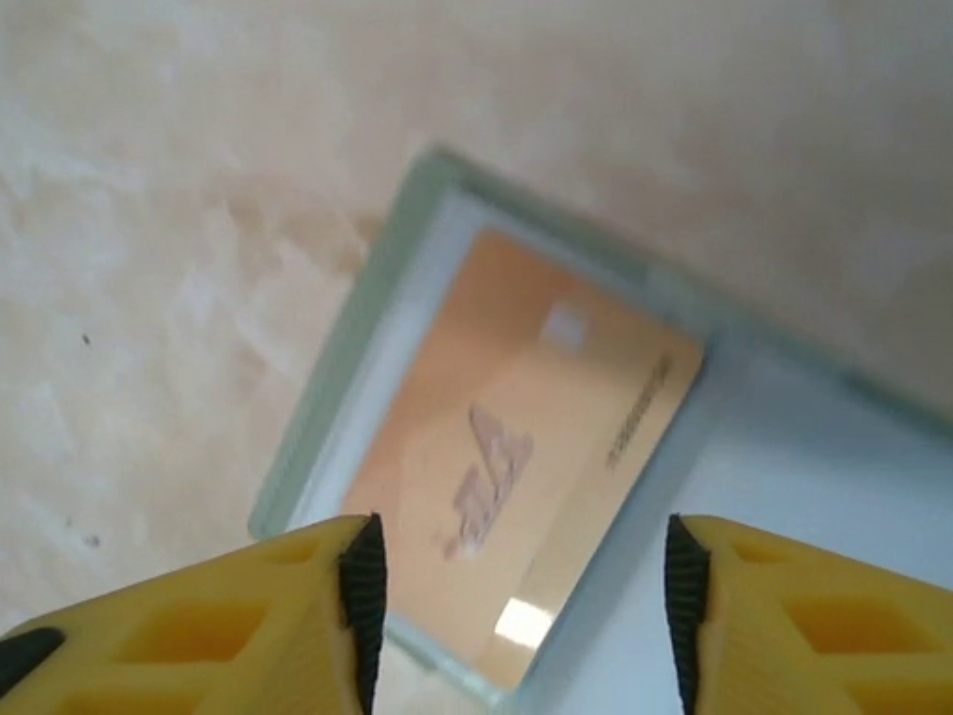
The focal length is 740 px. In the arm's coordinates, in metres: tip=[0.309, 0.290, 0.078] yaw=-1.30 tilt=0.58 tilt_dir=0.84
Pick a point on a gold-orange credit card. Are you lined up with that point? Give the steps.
Gold-orange credit card: at (544, 387)
Spot straight below the gripper: (621, 453)
Offset right in the picture ≈ -0.016 m
Offset up in the picture ≈ 0.014 m
Picture right, in the arm's axes = (cos(yaw), sin(yaw)) = (cos(-1.30), sin(-1.30)) = (0.267, -0.964)
Picture up, in the arm's axes = (-sin(yaw), cos(yaw)) = (0.964, 0.267)
Move = offset right × picture right + offset up × picture up = -0.016 × (0.267, -0.964) + 0.014 × (0.964, 0.267) = (0.009, 0.019) m
Goal = tip + move = (0.309, 0.290) + (0.009, 0.019) = (0.318, 0.309) m
Distance to move = √(0.009² + 0.019²) = 0.021 m
Lined up (within 0.02 m)? 0.021 ≥ 0.02, so no
